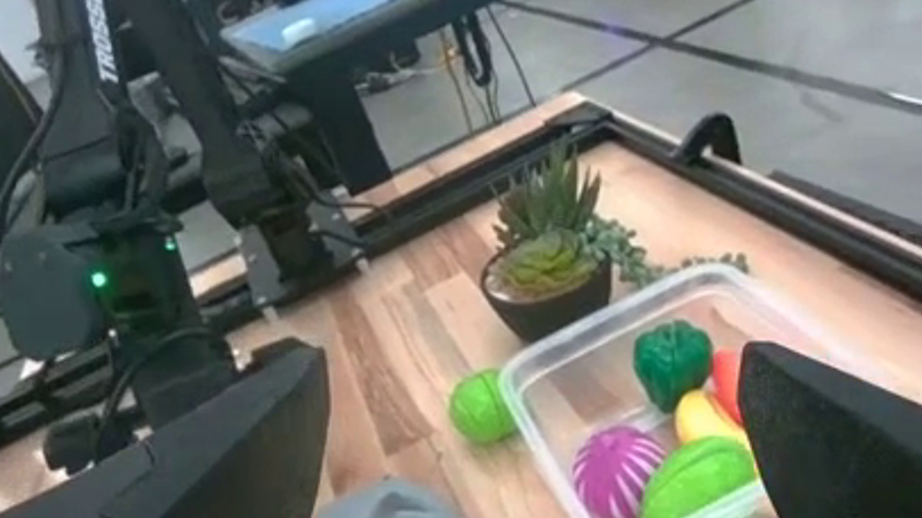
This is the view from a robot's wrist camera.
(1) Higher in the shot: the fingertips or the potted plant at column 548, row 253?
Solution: The potted plant at column 548, row 253 is higher in the shot.
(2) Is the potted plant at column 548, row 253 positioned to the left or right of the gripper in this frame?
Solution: Pretty sure it's right.
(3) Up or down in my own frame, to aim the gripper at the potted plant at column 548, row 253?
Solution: It's down in the gripper's frame.
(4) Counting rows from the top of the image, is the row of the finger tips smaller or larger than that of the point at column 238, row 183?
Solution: The row number is larger for the finger tips.
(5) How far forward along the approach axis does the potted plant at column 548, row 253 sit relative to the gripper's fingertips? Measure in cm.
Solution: 40.7 cm.
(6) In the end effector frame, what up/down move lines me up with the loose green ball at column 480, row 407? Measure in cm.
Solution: Nudge it 22.0 cm down.
